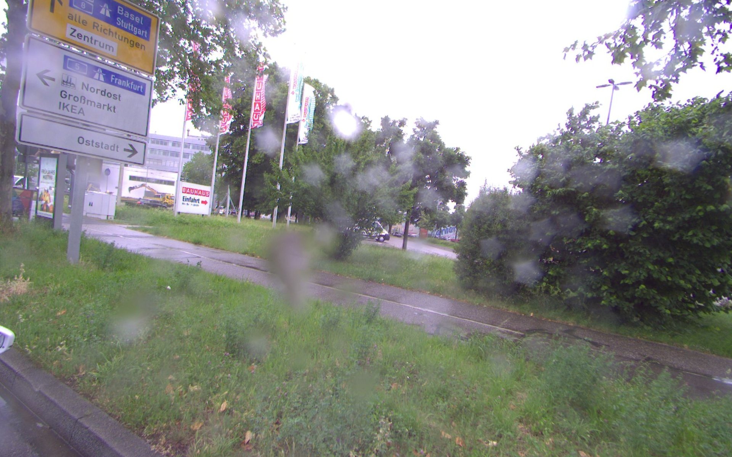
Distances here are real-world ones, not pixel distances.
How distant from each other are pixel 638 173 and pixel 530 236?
246 cm

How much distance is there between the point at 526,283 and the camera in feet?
34.7

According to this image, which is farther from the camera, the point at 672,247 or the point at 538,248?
the point at 538,248

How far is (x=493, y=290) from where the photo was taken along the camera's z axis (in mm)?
11390

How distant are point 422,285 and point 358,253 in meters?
6.38

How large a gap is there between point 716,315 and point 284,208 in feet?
39.2

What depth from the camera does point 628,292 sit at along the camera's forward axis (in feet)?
24.9

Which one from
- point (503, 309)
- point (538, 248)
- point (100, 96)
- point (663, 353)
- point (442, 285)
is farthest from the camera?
point (442, 285)

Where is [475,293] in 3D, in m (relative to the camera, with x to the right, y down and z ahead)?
(2.81, 1.37, 9.76)

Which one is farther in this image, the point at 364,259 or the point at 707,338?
the point at 364,259

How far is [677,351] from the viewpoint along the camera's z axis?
21.7 feet

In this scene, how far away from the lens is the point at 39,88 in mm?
6199

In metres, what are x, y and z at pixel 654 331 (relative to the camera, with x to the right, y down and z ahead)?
(5.88, 1.84, 7.70)

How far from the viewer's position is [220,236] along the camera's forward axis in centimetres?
1662

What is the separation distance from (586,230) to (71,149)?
10159 millimetres

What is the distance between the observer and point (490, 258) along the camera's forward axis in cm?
941

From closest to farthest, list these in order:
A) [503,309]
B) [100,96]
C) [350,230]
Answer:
[100,96] < [503,309] < [350,230]

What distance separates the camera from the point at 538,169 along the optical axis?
8751 mm

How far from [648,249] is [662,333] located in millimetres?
1726

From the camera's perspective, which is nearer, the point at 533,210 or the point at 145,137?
the point at 145,137

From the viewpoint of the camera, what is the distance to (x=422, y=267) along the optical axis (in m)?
13.0

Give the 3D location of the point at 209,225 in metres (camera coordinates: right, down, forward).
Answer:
(-8.93, -0.73, 21.30)

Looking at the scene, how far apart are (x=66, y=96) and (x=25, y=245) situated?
388 centimetres
